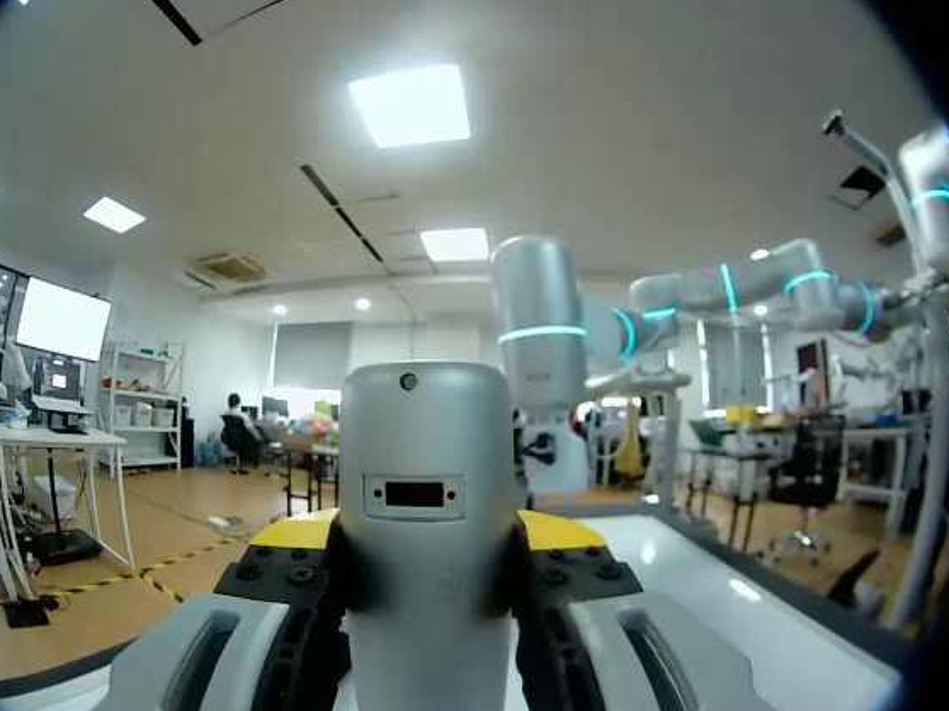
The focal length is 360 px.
The width of the smooth grey cylinder located at <538, 303> is 92 millimeters.
From the viewpoint of this photo, the smooth grey cylinder located at <538, 303> is 362 millimeters away.
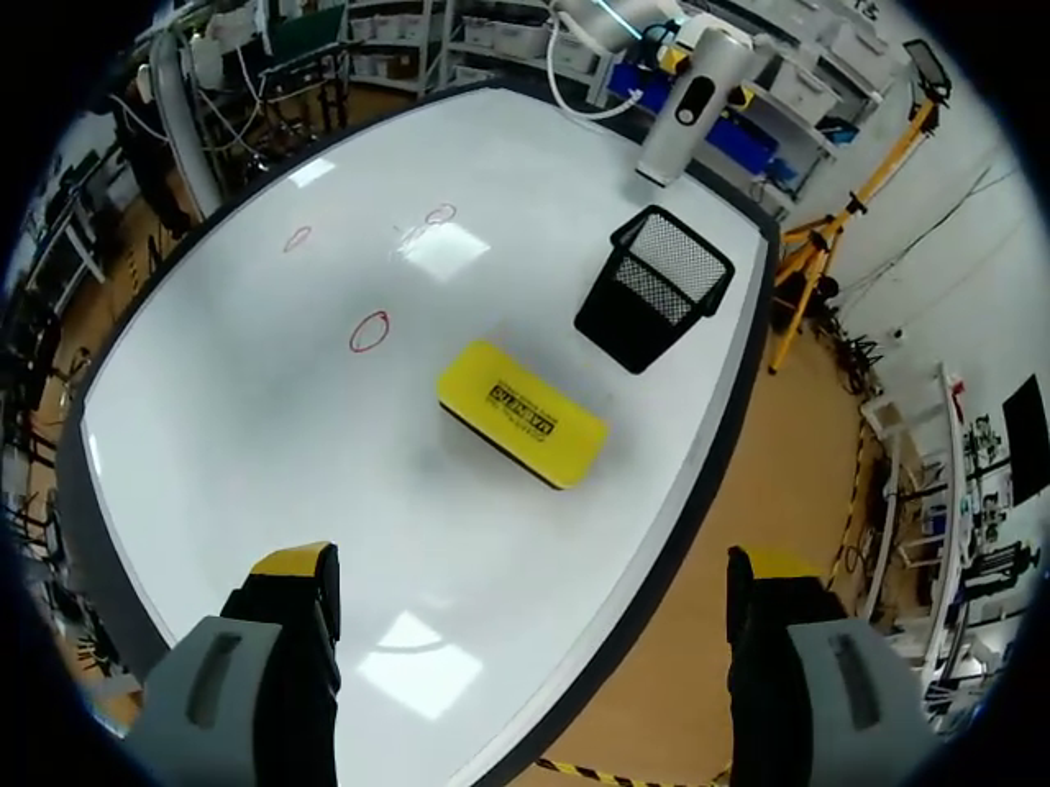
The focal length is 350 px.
The width of the yellow eraser located at <494, 394> is 53 millimeters.
From the viewpoint of this photo, the yellow eraser located at <494, 394> is 217 millimeters away.
